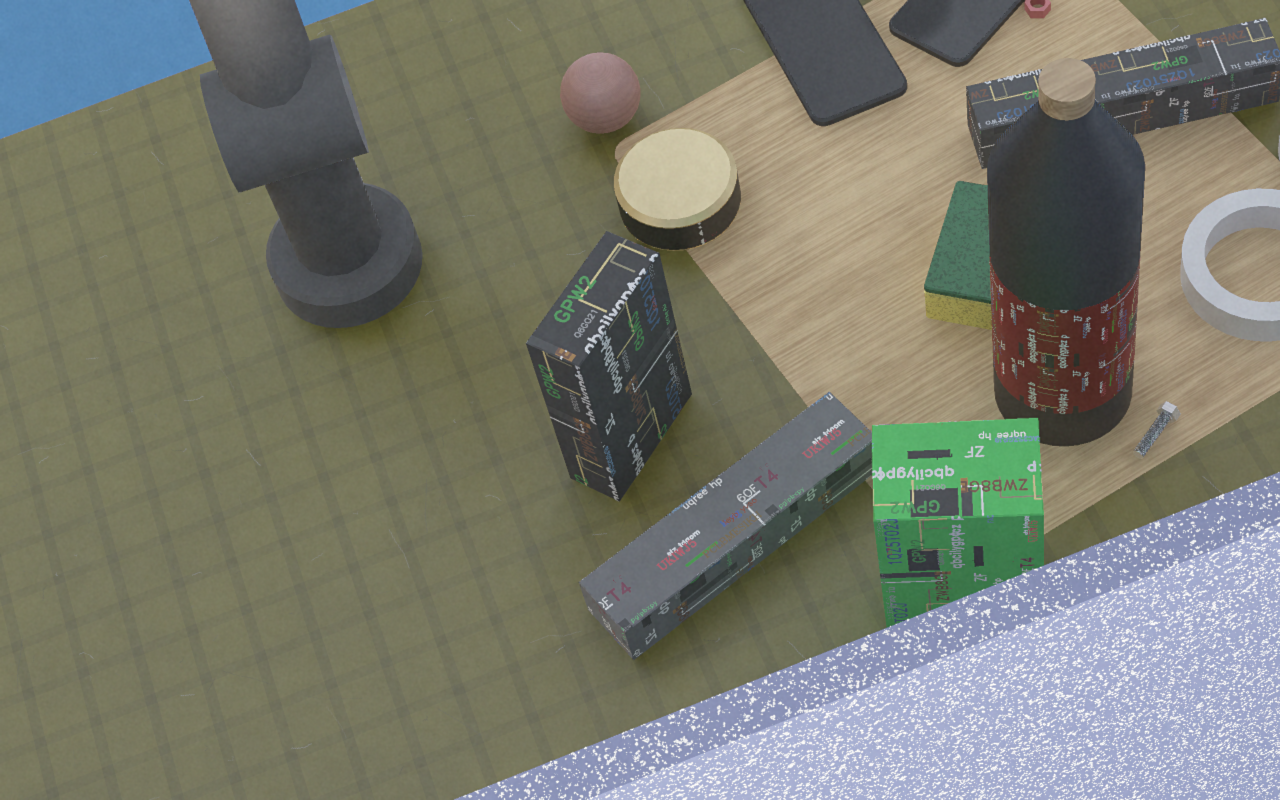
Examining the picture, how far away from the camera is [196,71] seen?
1.80 metres

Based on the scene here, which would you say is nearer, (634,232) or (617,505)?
(617,505)

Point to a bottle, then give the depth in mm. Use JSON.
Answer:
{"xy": [1065, 260], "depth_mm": 1354}

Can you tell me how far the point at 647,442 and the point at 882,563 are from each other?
23.2cm

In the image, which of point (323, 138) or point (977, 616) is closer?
point (977, 616)

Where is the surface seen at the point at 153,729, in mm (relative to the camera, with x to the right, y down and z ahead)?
(-306, 207, 1512)

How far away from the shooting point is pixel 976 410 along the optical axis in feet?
5.08

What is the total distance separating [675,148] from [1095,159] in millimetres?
410

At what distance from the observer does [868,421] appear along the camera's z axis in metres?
1.56

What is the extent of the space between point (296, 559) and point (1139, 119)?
639 millimetres

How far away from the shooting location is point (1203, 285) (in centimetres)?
154.7

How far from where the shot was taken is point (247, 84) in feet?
4.88

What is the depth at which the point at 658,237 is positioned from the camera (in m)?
1.64

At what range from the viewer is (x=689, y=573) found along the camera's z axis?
1.47 m

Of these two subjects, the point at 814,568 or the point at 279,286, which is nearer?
the point at 814,568

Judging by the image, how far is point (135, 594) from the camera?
1566 mm

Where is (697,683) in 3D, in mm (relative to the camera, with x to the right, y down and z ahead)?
(35, 174, 1475)

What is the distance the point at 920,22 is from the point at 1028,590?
0.87 meters
